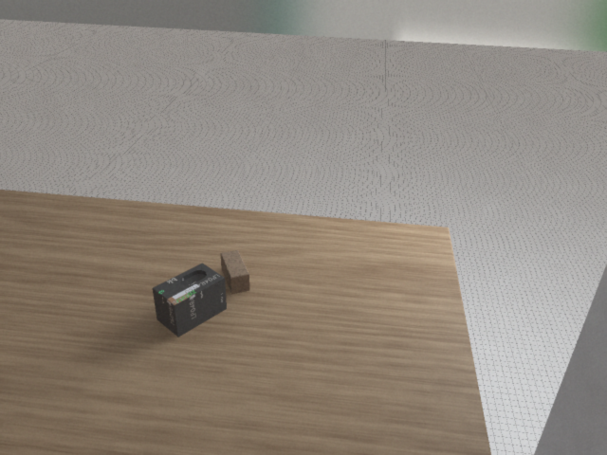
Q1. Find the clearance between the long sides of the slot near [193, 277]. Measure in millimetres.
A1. 17 mm

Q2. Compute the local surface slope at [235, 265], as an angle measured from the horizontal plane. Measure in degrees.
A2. 0 degrees

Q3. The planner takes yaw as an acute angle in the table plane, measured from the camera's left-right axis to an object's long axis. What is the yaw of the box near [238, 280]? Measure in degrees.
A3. 70 degrees

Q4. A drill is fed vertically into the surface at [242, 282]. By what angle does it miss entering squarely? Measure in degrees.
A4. 90 degrees

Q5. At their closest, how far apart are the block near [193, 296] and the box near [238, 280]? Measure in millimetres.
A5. 19 mm

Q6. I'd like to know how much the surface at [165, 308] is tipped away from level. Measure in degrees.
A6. 90 degrees

